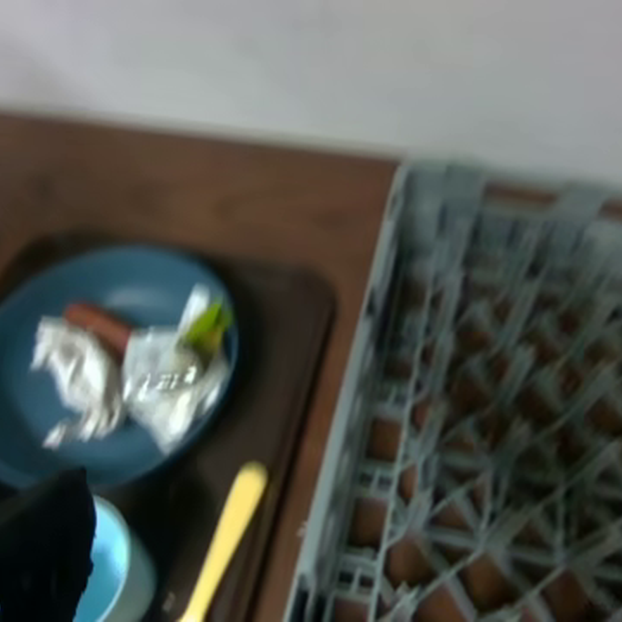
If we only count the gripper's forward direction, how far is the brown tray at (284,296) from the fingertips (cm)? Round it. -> Approximately 39 cm.
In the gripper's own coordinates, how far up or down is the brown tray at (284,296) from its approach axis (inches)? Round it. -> Down 5 in.
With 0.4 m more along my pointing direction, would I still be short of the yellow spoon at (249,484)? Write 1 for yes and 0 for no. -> 0
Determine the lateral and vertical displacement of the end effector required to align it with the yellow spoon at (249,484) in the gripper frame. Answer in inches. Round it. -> Left 3 in, down 8 in.
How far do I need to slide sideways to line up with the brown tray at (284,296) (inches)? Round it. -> Left 3 in.
